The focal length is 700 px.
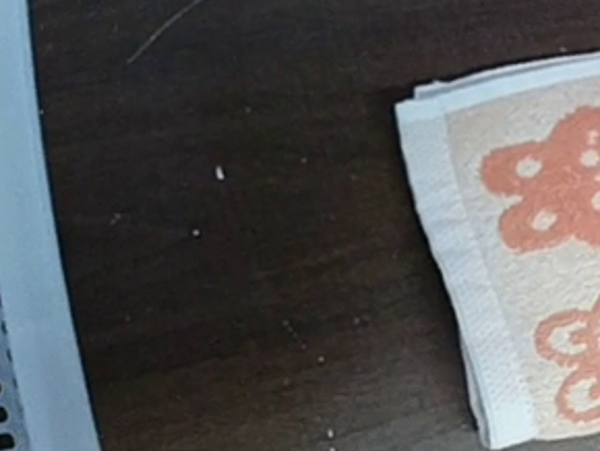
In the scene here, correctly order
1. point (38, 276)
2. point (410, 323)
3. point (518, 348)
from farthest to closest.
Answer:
1. point (410, 323)
2. point (518, 348)
3. point (38, 276)

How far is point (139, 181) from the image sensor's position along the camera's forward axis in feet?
0.773

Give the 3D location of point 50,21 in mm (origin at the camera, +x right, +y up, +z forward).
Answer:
(-96, 76, 246)

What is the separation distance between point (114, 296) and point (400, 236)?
0.098 meters

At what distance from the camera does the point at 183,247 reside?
0.232 metres

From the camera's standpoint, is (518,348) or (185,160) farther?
(185,160)

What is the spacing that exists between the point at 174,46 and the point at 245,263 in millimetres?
82

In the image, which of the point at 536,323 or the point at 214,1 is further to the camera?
the point at 214,1

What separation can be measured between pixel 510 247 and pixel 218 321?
99mm

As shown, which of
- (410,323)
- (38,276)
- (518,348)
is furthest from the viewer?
(410,323)

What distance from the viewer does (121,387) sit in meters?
0.226

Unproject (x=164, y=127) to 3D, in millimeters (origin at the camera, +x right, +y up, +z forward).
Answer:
(-47, 34, 238)

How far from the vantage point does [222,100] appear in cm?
23.9

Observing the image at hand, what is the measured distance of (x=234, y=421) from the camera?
8.79 inches

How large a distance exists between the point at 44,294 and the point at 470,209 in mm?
144

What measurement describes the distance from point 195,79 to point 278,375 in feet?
0.346

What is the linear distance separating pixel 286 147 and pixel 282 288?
0.048 m

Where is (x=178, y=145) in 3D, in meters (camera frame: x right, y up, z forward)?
(-0.042, 0.027, 0.237)

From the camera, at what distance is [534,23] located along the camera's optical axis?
24.0cm

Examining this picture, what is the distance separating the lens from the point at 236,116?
23.8cm

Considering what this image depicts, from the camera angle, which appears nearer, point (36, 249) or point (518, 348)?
point (36, 249)

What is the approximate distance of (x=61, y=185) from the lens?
0.236 meters

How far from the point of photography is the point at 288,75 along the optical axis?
0.786ft
